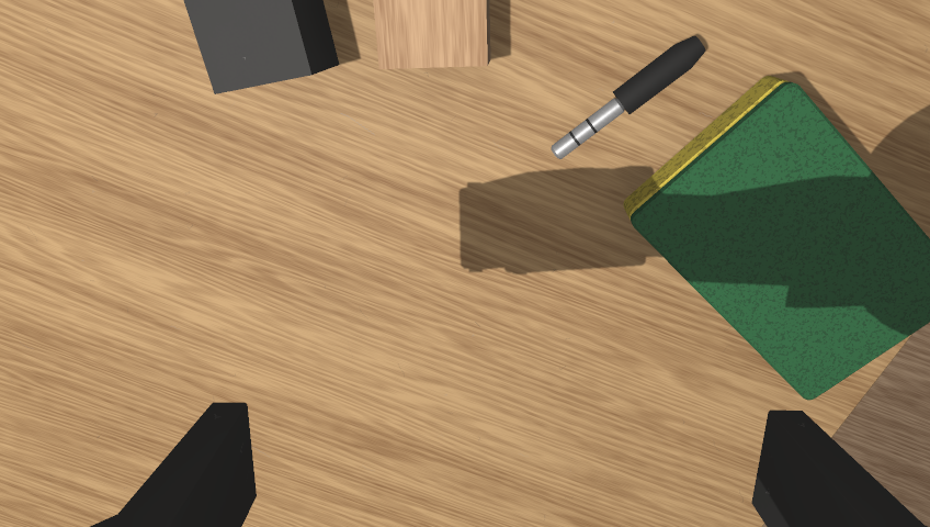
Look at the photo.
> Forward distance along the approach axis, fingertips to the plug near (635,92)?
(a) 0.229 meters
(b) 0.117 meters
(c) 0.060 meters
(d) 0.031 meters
(b)
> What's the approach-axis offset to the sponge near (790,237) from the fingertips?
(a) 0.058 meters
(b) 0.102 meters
(b)
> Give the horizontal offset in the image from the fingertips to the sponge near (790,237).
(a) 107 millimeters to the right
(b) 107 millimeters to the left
(a)
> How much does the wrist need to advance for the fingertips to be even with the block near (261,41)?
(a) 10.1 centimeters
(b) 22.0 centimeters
(a)
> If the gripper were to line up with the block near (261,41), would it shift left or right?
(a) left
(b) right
(a)
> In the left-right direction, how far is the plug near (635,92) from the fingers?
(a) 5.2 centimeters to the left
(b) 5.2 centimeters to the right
(b)
